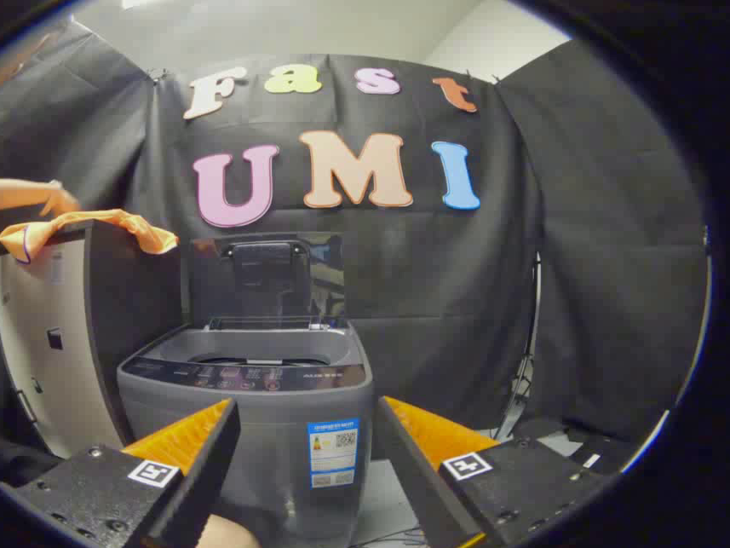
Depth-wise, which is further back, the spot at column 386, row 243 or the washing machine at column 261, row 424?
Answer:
The spot at column 386, row 243
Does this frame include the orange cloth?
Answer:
Yes
